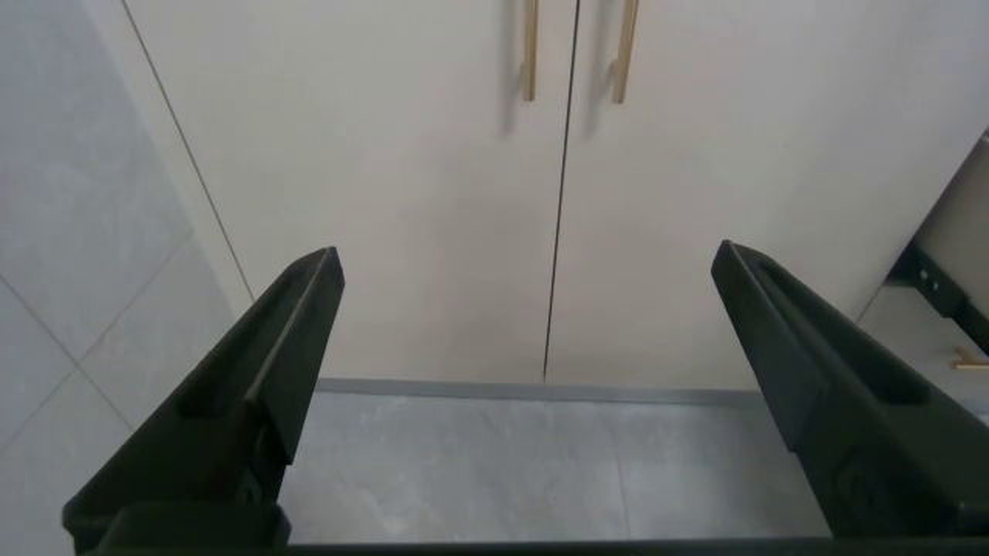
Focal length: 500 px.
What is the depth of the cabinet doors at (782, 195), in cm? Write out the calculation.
Actual span ≈ 39.4 cm
Endpoints: (566, 195), (938, 195)
Span in the image = 938 − 566 = 372 px
Distance from the camera = focal length × actual span ÷ span in the image = 500 × 39.4 ÷ 372 = 53.0 cm
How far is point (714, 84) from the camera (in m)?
0.46
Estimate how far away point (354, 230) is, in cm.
59.6
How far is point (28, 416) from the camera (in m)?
0.41
